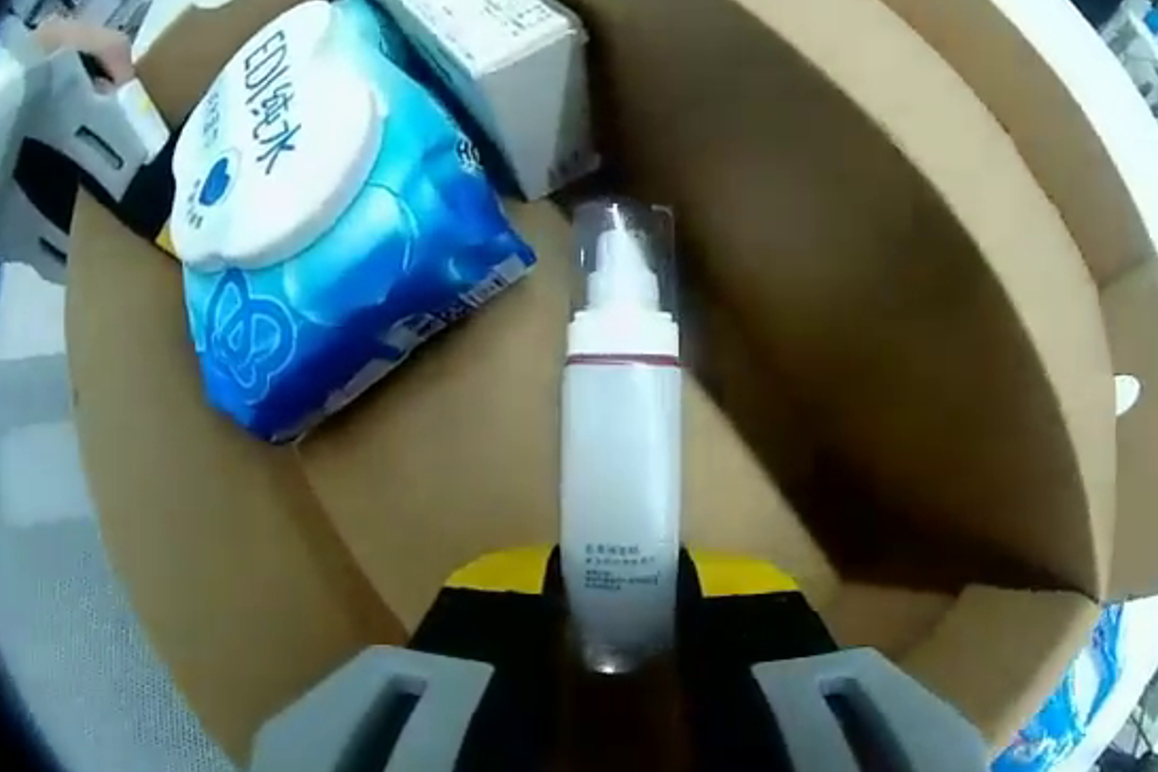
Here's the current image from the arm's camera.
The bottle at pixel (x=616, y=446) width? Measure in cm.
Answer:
2.8 cm
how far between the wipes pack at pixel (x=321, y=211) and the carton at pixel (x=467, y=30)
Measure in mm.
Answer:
50 mm
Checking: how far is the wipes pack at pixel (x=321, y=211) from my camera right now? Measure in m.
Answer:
0.076 m
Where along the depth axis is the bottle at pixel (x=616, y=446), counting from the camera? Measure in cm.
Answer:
10.0 cm
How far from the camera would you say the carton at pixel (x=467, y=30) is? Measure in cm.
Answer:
7.7 cm
